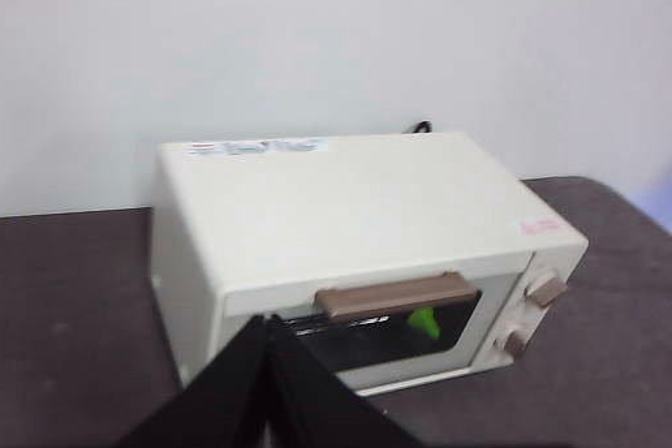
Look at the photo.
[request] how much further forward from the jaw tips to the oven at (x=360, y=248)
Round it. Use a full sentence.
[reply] Moving straight along its axis, the tool tip reaches the level of the oven at (x=360, y=248) after 34 centimetres.
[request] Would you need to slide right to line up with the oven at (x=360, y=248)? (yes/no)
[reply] yes
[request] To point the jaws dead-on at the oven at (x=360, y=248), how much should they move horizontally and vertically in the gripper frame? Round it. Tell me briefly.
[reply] Shift 8 centimetres right and 12 centimetres down.
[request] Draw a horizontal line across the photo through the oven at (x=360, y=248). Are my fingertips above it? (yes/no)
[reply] No.
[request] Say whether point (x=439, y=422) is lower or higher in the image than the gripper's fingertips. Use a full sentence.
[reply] Point (x=439, y=422) is lower in the image.
